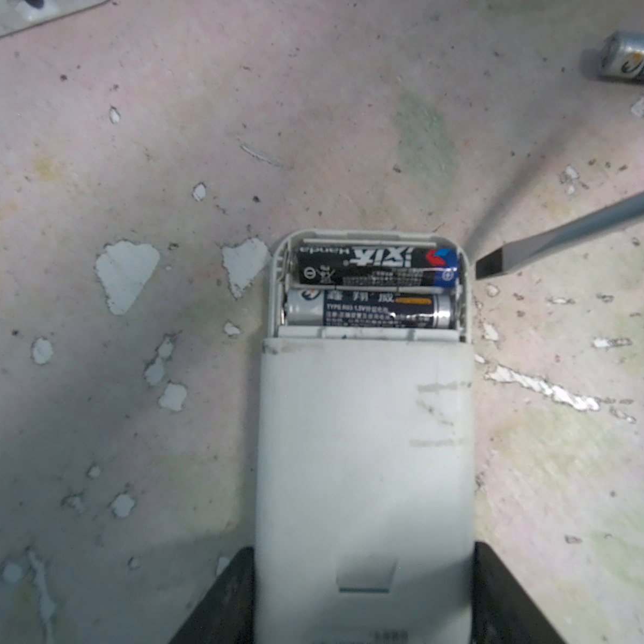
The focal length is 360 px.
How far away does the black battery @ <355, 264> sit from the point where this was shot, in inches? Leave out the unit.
3.7
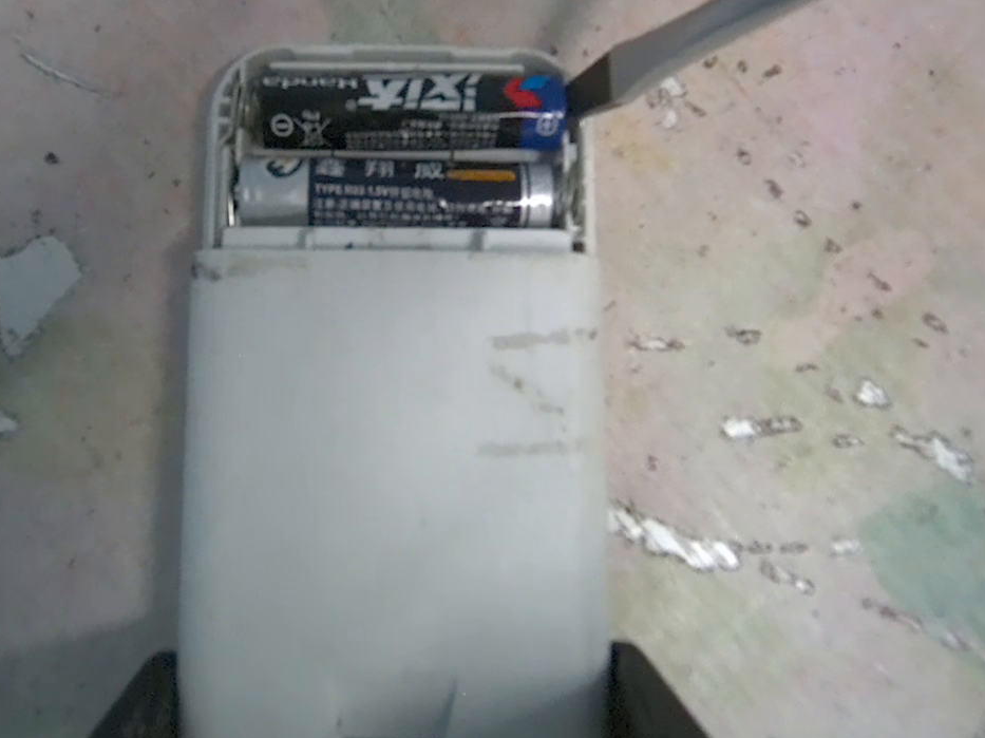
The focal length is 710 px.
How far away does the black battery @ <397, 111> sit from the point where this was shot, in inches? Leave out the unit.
3.8
